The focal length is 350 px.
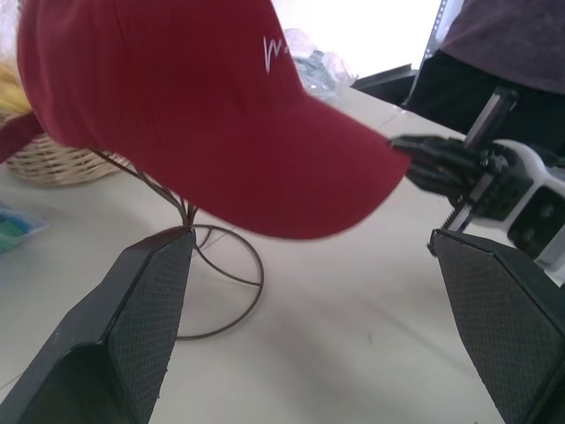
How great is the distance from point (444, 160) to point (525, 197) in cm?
5.5

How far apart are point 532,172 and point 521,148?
2.3cm

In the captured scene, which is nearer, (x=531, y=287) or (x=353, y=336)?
(x=531, y=287)

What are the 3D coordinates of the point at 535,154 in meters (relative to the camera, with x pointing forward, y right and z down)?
(0.233, 0.170, -0.040)

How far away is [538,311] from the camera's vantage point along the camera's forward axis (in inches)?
2.43

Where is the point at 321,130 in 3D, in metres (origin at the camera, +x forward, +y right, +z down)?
(0.210, 0.023, -0.050)

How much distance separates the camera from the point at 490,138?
0.23 metres

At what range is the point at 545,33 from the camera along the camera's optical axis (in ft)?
2.32

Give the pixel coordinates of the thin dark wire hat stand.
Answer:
(223, 273)

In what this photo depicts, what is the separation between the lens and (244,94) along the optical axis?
0.618 ft

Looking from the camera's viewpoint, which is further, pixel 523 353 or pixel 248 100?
pixel 248 100

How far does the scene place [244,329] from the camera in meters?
0.34

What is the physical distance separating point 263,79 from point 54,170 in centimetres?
38.3

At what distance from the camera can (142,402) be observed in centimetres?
6.7

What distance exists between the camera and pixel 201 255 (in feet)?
1.32

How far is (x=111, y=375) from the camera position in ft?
0.19

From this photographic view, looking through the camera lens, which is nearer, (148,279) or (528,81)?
(148,279)

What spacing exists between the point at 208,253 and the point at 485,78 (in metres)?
0.78
